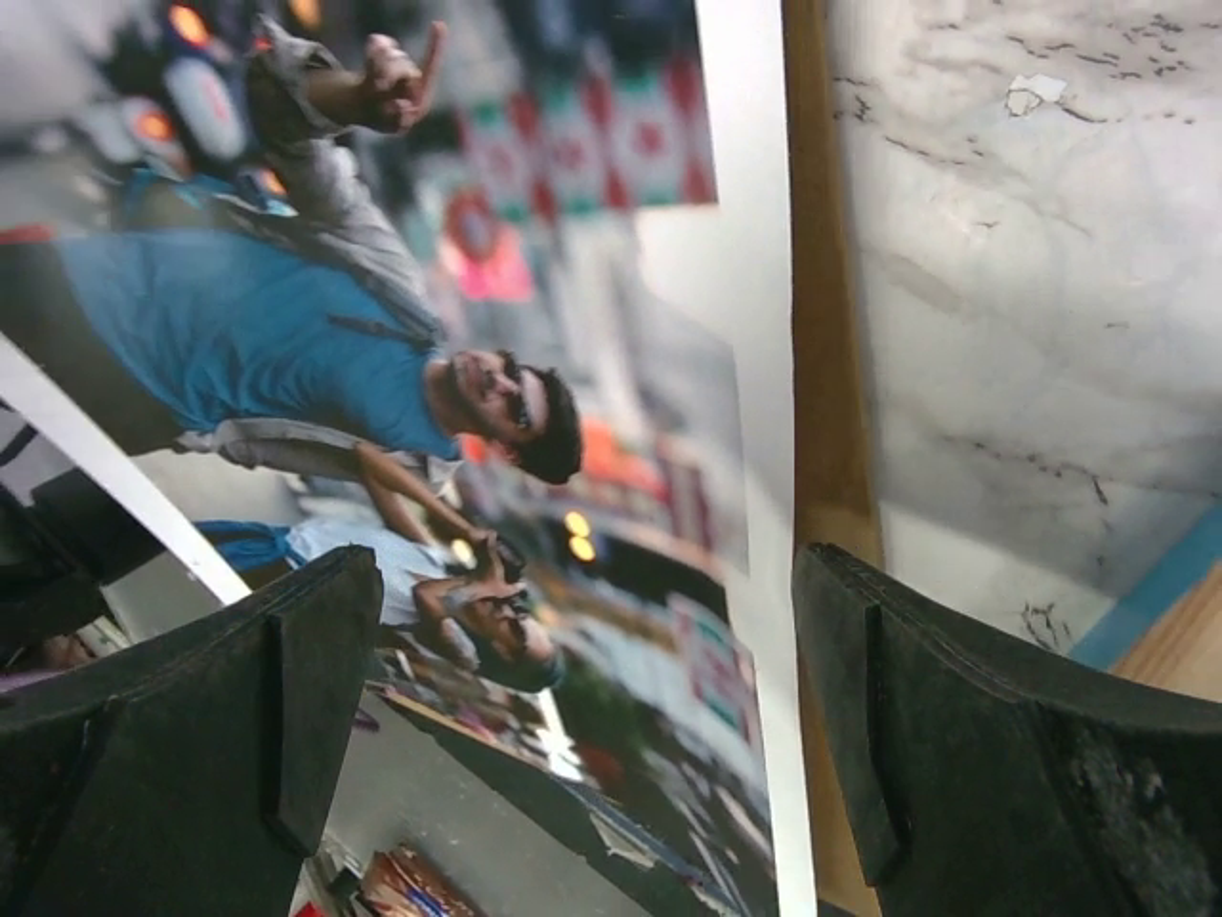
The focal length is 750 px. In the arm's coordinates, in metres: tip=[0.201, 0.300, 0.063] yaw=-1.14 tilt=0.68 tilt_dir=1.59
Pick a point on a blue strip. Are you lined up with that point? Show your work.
Blue strip: at (1186, 564)
Going straight down, the gripper lands at: (703, 456)
Offset right in the picture: about 0.094 m
Offset up in the picture: about 0.013 m, ignoring height (the point only appears below the landing spot because of the viewpoint)
Picture right, in the arm's axes = (cos(yaw), sin(yaw)) = (cos(-1.14), sin(-1.14)) = (0.418, -0.909)
Picture up, in the arm's axes = (-sin(yaw), cos(yaw)) = (0.909, 0.418)
Move = offset right * picture right + offset up * picture up = 0.094 * (0.418, -0.909) + 0.013 * (0.909, 0.418) = (0.051, -0.080) m
Goal = tip + move = (0.201, 0.300) + (0.051, -0.080) = (0.252, 0.220) m
Distance to move = sqrt(0.051^2 + (-0.080)^2) = 0.095 m
Lined up (within 0.02 m)? 0.095 >= 0.02, so no
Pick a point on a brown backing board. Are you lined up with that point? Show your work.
Brown backing board: at (833, 497)
Going straight down, the gripper lands at: (703, 456)
Offset right in the picture: about 0.032 m
Offset up in the picture: about 0.001 m
Picture right, in the arm's axes = (cos(yaw), sin(yaw)) = (cos(-1.14), sin(-1.14)) = (0.418, -0.909)
Picture up, in the arm's axes = (-sin(yaw), cos(yaw)) = (0.909, 0.418)
Move = offset right * picture right + offset up * picture up = 0.032 * (0.418, -0.909) + 0.001 * (0.909, 0.418) = (0.014, -0.029) m
Goal = tip + move = (0.201, 0.300) + (0.014, -0.029) = (0.215, 0.271) m
Distance to move = sqrt(0.014^2 + (-0.029)^2) = 0.032 m
Lined up (within 0.02 m)? 0.032 >= 0.02, so no
